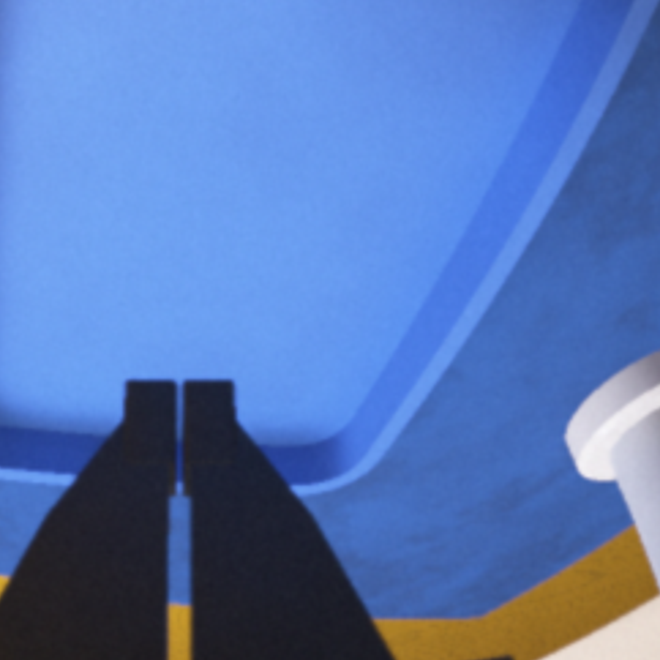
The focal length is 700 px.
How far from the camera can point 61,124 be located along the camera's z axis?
16.0 centimetres

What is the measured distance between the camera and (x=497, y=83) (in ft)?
0.598

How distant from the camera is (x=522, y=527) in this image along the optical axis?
439mm

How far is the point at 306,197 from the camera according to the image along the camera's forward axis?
19.6 centimetres

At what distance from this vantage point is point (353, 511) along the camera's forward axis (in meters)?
0.359
